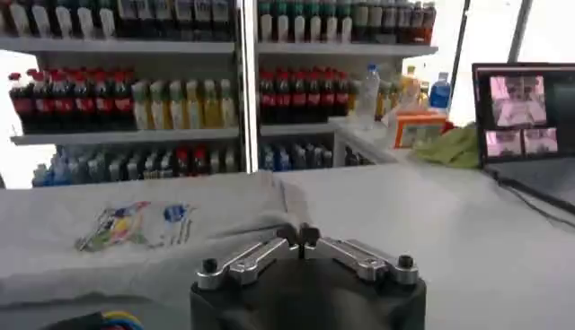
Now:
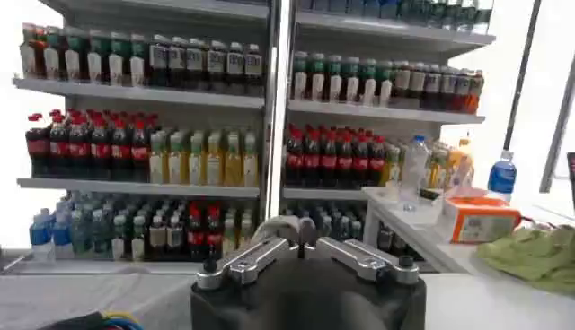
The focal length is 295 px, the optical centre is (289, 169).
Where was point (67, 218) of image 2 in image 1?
[65, 170]
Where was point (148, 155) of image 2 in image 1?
[132, 106]
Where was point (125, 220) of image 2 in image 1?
[119, 168]
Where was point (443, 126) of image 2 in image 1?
[403, 60]
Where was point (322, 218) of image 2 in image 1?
[297, 151]
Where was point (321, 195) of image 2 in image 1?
[294, 130]
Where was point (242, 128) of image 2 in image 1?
[216, 74]
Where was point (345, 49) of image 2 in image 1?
out of view
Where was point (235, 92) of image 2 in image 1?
[206, 39]
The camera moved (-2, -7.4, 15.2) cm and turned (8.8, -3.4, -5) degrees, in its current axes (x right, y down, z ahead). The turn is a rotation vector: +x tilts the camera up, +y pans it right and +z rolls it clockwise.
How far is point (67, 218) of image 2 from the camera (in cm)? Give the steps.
In image 1: (65, 170)
Lens distortion: small
Without the rotation = (65, 170) rotated by (-8.8, 3.4, 5) degrees = (89, 196)
Shift in x = 89 - 67 = 22 px
Pixels from centre = 89 - 289 = -200 px
Depth = (focal length * move right - pixels from centre * move ahead) / shift = (295 * (-2) - (-200) * 15.2) / 22 = (-590 - (-3040)) / 22 = 2450 / 22 = 111.4 cm
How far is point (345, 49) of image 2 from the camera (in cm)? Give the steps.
In image 1: out of view, so can't triangulate
Estimated depth ≈ 143.3 cm
